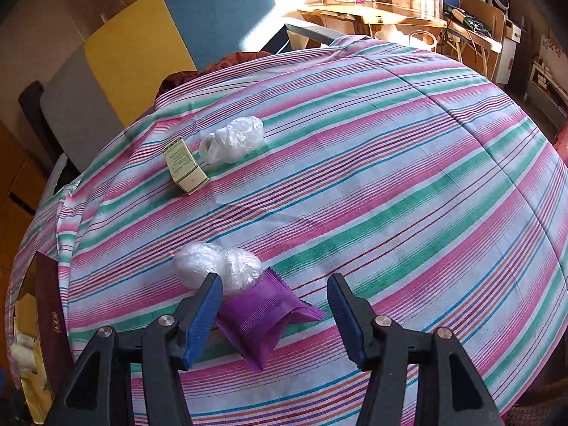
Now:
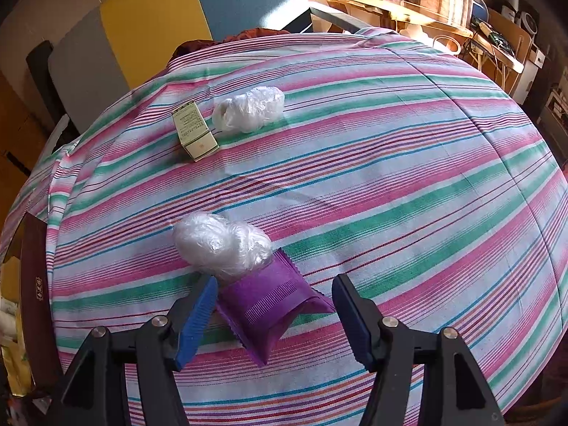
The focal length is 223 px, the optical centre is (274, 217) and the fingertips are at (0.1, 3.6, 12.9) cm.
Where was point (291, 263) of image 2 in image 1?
[280, 280]
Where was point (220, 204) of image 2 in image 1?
[214, 232]
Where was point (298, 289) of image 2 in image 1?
[284, 301]
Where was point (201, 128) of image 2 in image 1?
[190, 164]
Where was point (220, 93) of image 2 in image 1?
[206, 125]
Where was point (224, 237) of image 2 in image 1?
[217, 262]
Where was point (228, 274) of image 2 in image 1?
[224, 295]
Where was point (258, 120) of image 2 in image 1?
[241, 150]
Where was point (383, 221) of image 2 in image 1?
[364, 230]
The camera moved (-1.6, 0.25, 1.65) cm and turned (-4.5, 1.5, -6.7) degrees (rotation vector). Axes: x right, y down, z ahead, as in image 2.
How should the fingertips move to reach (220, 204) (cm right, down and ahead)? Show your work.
In image 1: (214, 232)
Lens distortion: small
Without the rotation = (214, 232) rotated by (4.5, -1.5, 6.7) degrees = (207, 207)
Parallax in x = 207 − 220 = -13 px
Pixels from centre = 207 − 274 = -67 px
Depth = (focal length × move right − pixels from centre × move ahead) ÷ parallax = (223 × (-1.6) − (-67) × 1.65) ÷ (-13) = (-356.8 − (-110.55)) ÷ (-13) = -246.25 ÷ (-13) = 18.9 cm
Right of the camera = (x − centre x) × depth ÷ focal length = (220 − 274) × 18.9 ÷ 223 = -4.6 cm
Down from the camera = (y − centre y) × depth ÷ focal length = (204 − 217) × 18.9 ÷ 223 = -1.1 cm
Offset = (right, down, depth) − fingertips = (-4.6, -1.1, 18.9) − (0.1, 3.6, 12.9) = (-4.7, -4.7, 6.0) cm
Is that point where the fingertips would close? no
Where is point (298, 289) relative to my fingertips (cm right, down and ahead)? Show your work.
In image 1: (284, 301)
Lens distortion: small
Without the rotation = (284, 301) rotated by (4.5, -1.5, 6.7) degrees = (269, 282)
Parallax in x = 269 − 298 = -29 px
Pixels from centre = 269 − 274 = -5 px
Depth = (focal length × move right − pixels from centre × move ahead) ÷ parallax = (223 × (-1.6) − (-5) × 1.65) ÷ (-29) = (-356.8 − (-8.25)) ÷ (-29) = -348.55 ÷ (-29) = 12.0 cm
Right of the camera ≈ 1.4 cm
Down from the camera ≈ 4.0 cm
Offset = (right, down, depth) − fingertips = (1.4, 4.0, 12.0) − (0.1, 3.6, 12.9) = (1.3, 0.4, -0.9) cm
Is that point where the fingertips would close? yes
